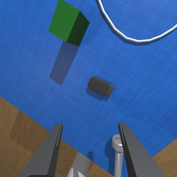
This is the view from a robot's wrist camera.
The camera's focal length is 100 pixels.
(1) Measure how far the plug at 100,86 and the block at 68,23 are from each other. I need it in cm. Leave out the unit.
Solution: 11.0
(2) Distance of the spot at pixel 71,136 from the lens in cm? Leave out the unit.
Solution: 25.5
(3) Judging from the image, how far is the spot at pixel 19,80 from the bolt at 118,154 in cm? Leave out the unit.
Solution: 28.2
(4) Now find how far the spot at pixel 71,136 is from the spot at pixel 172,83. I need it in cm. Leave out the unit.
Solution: 24.0
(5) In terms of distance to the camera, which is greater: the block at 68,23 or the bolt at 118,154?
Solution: bolt
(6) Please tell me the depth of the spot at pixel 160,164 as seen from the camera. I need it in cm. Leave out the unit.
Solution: 105.5
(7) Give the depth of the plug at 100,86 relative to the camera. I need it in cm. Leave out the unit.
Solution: 18.7
